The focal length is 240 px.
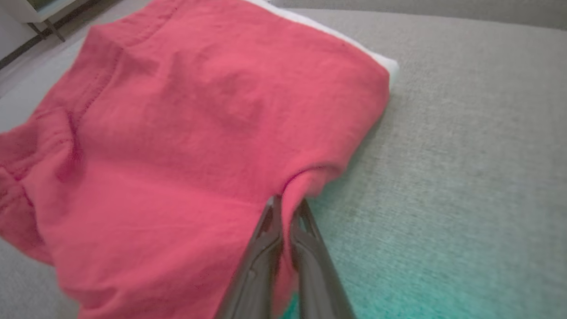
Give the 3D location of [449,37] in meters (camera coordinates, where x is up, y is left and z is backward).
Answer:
(0.091, -0.123, -0.181)

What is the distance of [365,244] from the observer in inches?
3.76

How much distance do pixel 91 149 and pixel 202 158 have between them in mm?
51

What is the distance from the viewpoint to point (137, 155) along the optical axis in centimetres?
10.5

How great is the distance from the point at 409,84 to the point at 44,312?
246 mm

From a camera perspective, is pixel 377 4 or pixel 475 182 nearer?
pixel 475 182

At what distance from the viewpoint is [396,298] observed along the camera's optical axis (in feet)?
0.268

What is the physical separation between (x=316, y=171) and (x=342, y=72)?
5.2 cm

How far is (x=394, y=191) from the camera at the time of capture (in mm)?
107

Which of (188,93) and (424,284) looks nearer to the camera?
(424,284)

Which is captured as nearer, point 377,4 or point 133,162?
point 133,162

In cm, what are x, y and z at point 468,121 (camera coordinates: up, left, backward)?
(2.0, -9.6, -12.3)

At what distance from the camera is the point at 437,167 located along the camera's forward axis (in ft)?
0.360

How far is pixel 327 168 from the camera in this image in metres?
0.094

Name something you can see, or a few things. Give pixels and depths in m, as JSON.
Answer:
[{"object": "garment", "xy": [177, 149], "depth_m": 0.106}]

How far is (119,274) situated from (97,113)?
7.6 cm

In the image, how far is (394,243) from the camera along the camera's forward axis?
9.3 centimetres

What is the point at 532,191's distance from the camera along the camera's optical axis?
0.309 feet
